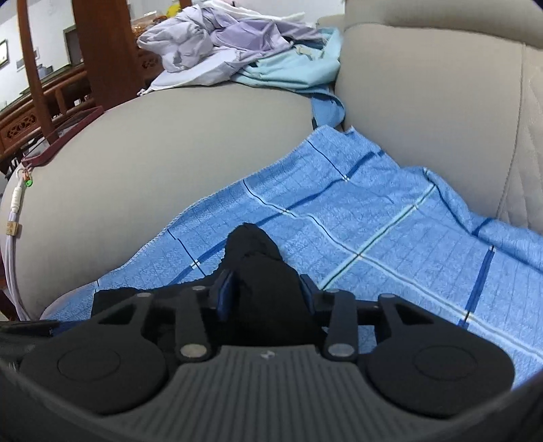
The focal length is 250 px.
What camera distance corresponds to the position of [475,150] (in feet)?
0.68

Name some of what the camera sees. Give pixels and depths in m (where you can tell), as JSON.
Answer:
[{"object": "beige sofa seat", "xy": [153, 163], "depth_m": 0.291}, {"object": "white cord", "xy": [14, 218]}, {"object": "pants", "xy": [258, 258]}]

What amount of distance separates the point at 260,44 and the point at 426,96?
1.043ft

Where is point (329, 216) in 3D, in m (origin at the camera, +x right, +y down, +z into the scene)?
(0.060, 0.001, 0.244)

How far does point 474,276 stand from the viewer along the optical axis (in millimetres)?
152

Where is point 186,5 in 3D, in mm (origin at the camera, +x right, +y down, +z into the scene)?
(-356, -898, 759)

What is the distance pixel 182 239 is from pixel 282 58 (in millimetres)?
359

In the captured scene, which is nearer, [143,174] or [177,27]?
[143,174]

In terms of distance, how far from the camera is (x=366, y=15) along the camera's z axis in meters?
0.31

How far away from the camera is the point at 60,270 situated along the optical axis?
0.23 metres

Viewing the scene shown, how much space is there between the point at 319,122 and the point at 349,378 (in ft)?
1.21

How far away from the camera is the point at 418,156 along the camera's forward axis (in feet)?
0.92

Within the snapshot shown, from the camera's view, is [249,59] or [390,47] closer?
[390,47]

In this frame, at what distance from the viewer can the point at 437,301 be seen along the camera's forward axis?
144mm

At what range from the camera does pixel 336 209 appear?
0.25 metres

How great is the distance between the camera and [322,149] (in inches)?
13.03

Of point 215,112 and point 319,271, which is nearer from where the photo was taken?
point 319,271

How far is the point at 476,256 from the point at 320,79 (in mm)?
351
